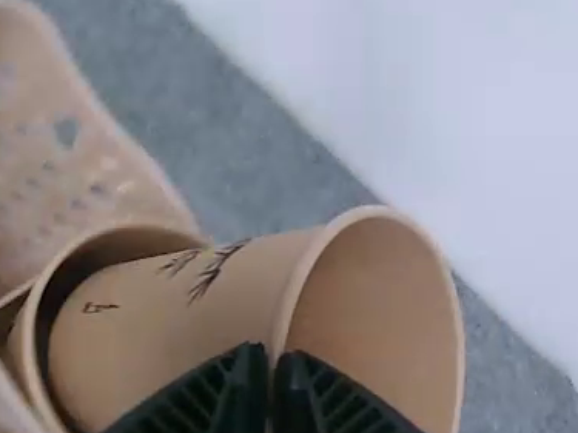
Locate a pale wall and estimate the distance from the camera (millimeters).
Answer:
[514,48], 420 millimeters

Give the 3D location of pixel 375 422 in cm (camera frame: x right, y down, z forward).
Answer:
(1.3, 3.1, 10.3)

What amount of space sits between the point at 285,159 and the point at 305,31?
9.0 centimetres

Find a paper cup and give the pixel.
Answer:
(167, 312)

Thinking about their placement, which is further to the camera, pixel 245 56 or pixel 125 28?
pixel 245 56

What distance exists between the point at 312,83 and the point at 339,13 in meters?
0.062

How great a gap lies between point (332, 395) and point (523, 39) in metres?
0.356

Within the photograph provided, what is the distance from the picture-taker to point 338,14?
0.443 m

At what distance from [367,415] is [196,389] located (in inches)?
1.13

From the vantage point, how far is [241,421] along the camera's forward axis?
11.4 centimetres

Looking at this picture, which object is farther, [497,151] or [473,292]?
[473,292]

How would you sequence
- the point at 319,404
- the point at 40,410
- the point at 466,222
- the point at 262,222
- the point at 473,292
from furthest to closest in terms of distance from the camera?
the point at 473,292 → the point at 466,222 → the point at 262,222 → the point at 40,410 → the point at 319,404

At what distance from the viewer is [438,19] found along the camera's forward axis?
16.63 inches

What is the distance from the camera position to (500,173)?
49.7cm

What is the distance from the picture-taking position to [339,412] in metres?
0.107

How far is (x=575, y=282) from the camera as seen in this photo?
0.557m

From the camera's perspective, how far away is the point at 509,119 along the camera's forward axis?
45.9 centimetres

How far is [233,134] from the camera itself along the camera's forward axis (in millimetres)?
473

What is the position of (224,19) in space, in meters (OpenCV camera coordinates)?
(-0.043, -0.133, 0.476)
